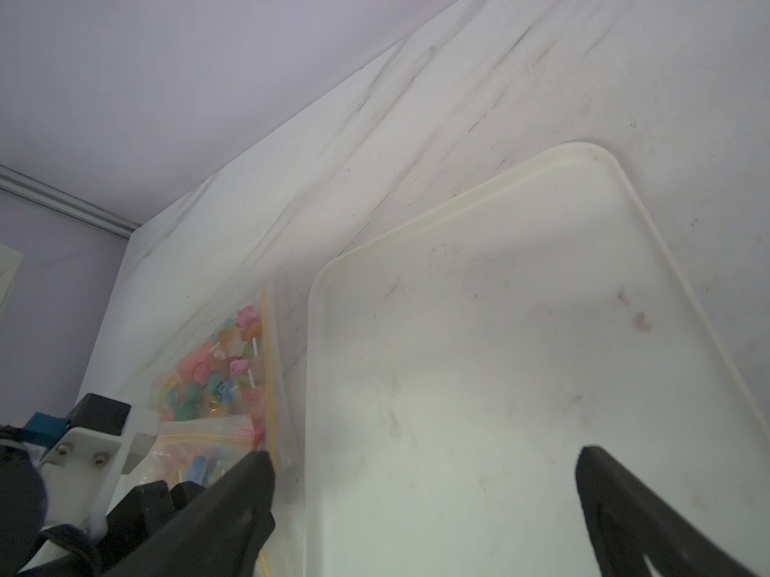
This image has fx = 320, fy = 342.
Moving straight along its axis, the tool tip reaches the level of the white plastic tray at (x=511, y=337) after 115 mm.
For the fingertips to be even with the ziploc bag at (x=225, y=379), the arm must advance 190 mm.
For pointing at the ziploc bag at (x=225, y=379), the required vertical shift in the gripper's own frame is down.
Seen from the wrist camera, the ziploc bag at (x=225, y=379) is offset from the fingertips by 201 mm to the left.
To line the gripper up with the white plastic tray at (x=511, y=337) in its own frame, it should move 60 mm to the right and 39 mm down.
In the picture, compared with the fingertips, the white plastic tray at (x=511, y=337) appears higher.
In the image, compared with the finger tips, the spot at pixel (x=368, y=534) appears lower.
